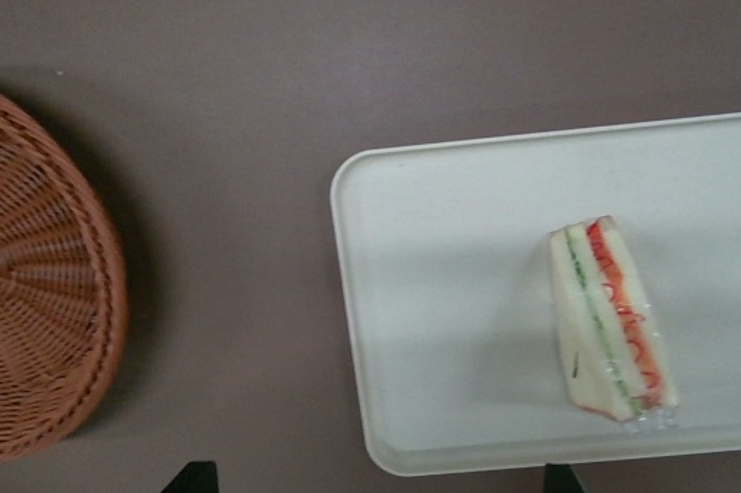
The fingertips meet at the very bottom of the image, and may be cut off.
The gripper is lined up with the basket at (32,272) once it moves 287 mm left and 25 mm up.
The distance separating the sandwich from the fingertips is 245 mm.
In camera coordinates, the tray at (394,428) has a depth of 461 mm.
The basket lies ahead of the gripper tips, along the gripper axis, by 264 mm.
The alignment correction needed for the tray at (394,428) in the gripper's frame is 13 mm left and 109 mm down.
